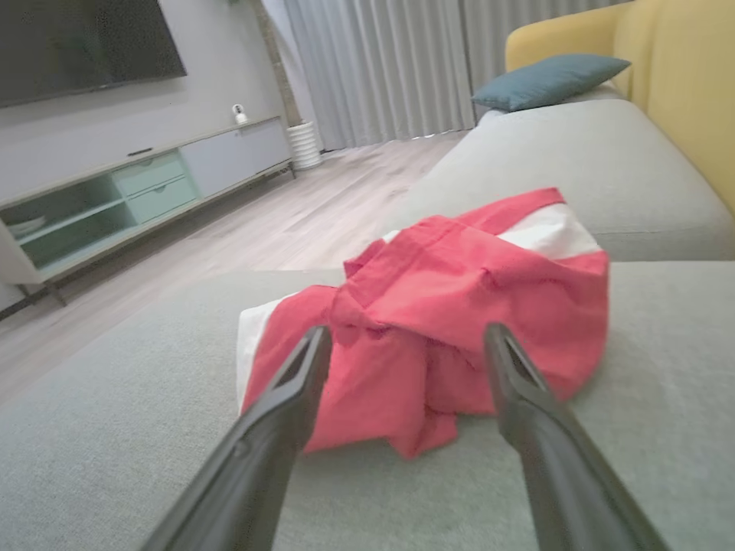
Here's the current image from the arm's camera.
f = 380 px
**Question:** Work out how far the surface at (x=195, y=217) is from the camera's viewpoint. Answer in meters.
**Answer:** 2.86

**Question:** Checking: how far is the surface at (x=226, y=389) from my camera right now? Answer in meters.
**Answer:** 0.31

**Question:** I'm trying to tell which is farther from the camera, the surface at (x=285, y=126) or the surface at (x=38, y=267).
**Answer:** surface at (x=285, y=126)

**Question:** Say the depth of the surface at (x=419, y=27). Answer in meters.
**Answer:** 3.34

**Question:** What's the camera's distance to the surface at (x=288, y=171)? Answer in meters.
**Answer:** 3.57

